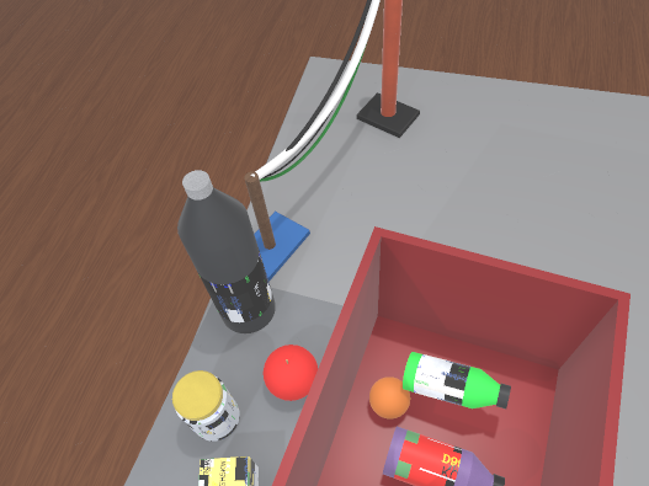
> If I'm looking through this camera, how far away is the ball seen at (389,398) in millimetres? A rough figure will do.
702
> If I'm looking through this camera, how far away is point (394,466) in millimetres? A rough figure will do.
654
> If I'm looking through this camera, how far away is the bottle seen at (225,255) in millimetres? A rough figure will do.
653
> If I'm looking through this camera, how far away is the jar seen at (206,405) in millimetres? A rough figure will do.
659
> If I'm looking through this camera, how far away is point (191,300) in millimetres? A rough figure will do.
1888
